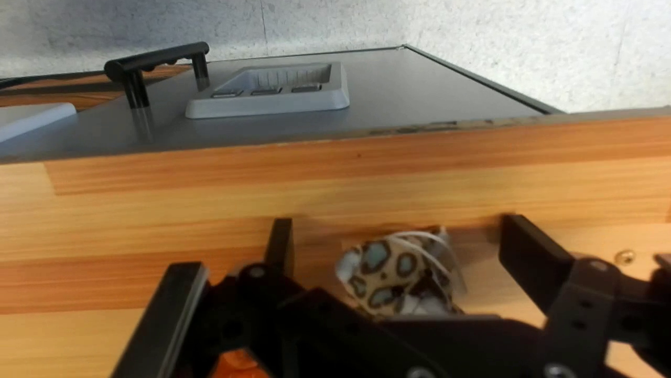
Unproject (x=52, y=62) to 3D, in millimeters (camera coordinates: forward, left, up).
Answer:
(712, 524, 236)

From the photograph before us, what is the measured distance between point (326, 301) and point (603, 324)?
0.06 meters

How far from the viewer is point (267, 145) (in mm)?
147

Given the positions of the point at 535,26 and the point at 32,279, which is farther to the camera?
the point at 535,26

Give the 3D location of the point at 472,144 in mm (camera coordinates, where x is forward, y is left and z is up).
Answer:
(148, -52, 18)

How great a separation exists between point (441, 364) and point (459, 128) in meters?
0.09

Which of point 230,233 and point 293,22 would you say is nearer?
point 230,233

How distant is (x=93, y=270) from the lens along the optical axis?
0.17 metres

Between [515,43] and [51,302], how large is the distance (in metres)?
0.72

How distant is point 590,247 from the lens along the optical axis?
16.5 centimetres

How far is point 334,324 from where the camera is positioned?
84 millimetres

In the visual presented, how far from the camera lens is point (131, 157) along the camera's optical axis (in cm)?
14.9

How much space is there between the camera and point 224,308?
109mm

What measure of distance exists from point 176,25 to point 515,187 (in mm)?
687

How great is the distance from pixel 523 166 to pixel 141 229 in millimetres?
158

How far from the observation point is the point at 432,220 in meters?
0.16

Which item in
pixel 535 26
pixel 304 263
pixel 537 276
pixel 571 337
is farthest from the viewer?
pixel 535 26

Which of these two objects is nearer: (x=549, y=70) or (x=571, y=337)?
(x=571, y=337)

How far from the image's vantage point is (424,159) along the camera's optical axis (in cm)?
15.0

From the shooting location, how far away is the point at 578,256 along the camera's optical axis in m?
0.17

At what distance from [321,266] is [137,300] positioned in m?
0.09

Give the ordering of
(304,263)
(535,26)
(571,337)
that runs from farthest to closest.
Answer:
(535,26) → (304,263) → (571,337)

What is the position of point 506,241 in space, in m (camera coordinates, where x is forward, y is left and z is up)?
(0.157, -0.070, -0.021)
